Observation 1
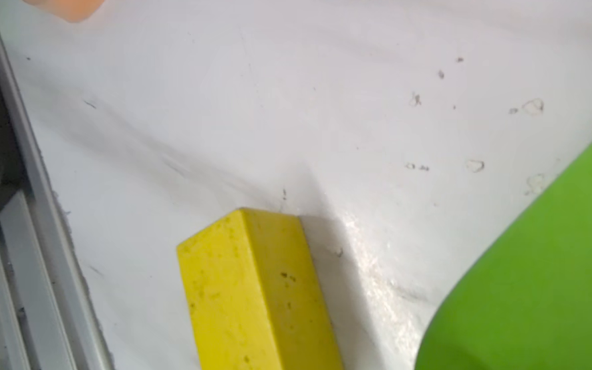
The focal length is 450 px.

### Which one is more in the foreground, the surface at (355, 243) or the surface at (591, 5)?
surface at (591, 5)

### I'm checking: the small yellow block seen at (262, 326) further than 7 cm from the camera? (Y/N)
Y

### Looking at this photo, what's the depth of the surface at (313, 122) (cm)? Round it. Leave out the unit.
17

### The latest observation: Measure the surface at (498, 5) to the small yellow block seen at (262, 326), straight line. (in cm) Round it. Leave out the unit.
12

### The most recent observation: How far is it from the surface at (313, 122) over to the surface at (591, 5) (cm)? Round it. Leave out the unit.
10

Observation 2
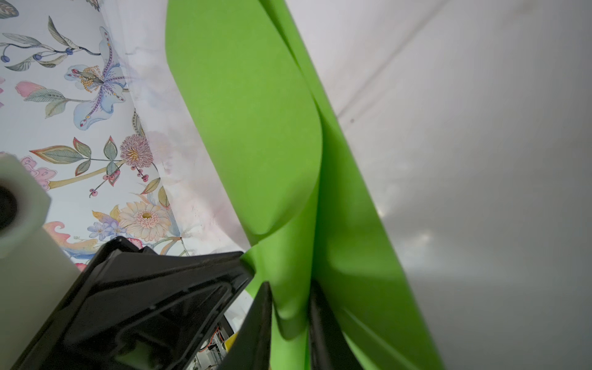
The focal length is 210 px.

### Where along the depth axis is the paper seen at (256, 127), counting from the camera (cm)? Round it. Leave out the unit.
8

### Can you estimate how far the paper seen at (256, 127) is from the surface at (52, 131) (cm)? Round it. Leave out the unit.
69

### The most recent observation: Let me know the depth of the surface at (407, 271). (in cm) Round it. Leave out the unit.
6

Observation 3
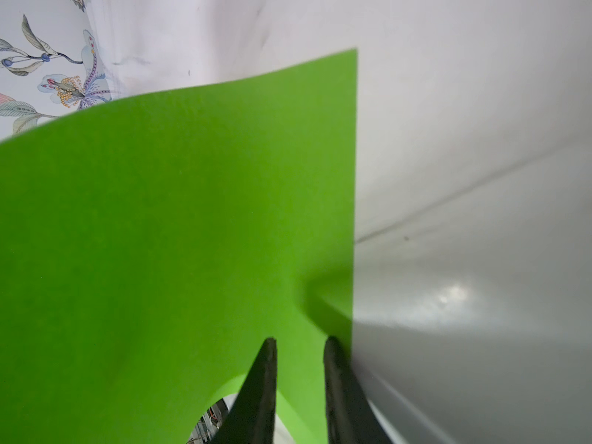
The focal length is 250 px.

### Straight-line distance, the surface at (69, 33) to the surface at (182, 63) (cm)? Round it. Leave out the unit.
60

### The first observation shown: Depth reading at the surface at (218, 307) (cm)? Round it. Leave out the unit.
14

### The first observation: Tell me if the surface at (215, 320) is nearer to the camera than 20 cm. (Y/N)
Y

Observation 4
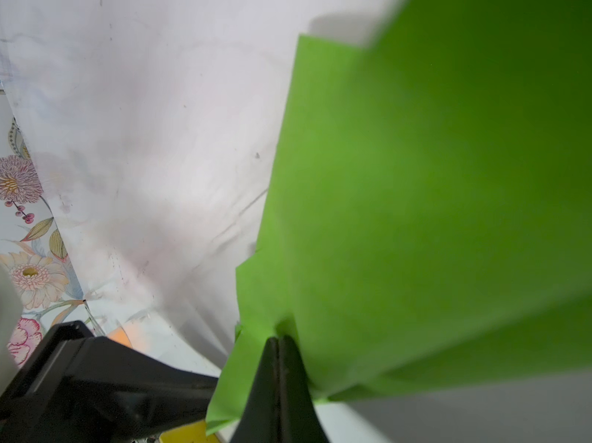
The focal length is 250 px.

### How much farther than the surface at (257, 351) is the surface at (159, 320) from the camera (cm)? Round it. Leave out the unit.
9

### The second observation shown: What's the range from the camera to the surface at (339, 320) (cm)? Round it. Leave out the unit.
8

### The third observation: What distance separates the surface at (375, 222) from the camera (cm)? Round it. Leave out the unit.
6

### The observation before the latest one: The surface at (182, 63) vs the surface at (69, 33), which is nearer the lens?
surface at (182, 63)

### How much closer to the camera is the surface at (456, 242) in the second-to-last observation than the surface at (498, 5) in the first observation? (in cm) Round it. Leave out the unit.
8

